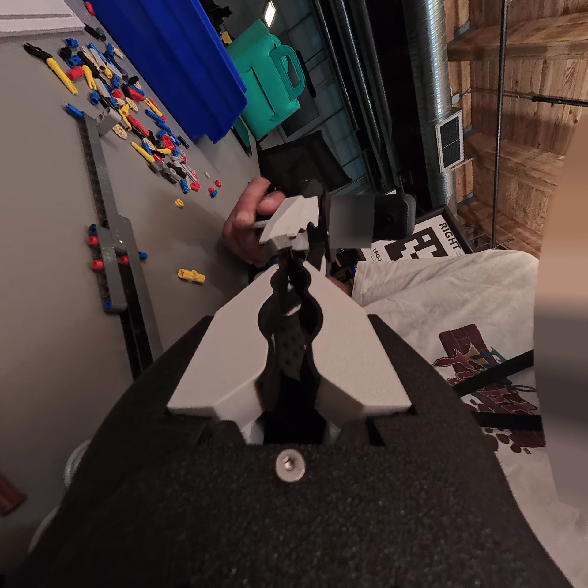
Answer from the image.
1. Tell me which of the spot at x=359, y=84 and the spot at x=30, y=130 sits nearer to the lens.
The spot at x=30, y=130
2. Distance from camera to the spot at x=11, y=348: does it exceed 4.1 centimetres? Write 1 for yes and 0 for no.
1
3. What's the as-the-crow-flies distance from the spot at x=359, y=84 to the spot at x=327, y=327? [centimeters]
Around 652.6 centimetres
